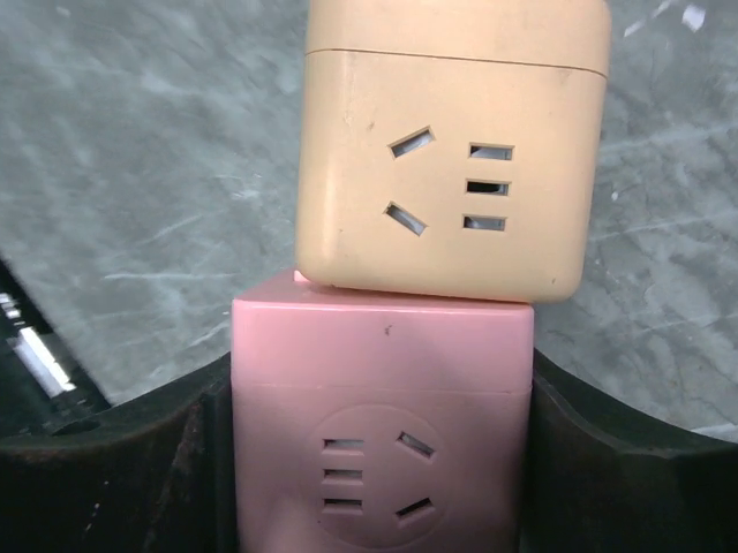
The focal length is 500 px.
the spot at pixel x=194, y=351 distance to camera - 200 mm
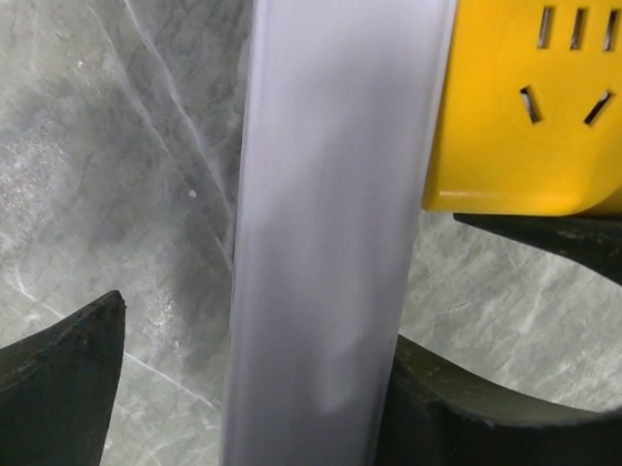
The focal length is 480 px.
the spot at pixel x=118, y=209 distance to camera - 159 mm
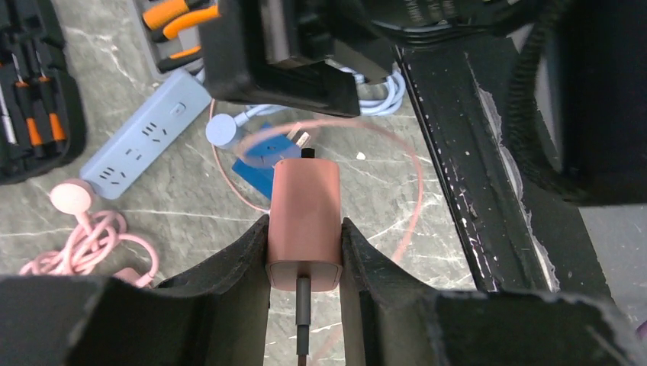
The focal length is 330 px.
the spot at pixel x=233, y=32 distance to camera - 85 mm
